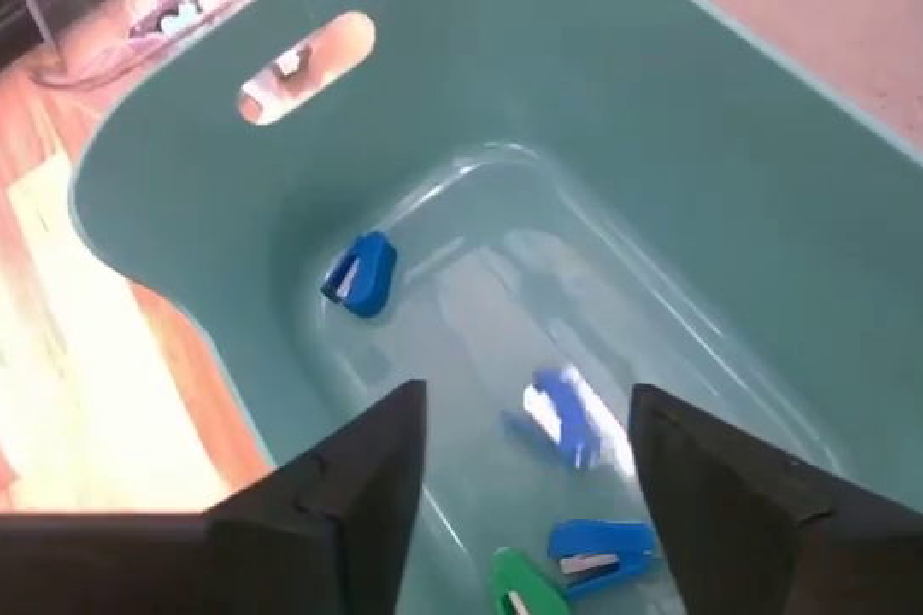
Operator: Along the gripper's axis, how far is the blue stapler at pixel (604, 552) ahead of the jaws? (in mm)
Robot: ~67 mm
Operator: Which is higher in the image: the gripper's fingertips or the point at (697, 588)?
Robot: the gripper's fingertips
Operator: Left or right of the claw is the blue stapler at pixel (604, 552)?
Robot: right
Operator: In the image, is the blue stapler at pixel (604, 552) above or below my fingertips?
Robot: below
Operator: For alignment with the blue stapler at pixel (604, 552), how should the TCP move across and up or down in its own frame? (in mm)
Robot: right: 35 mm, then down: 102 mm
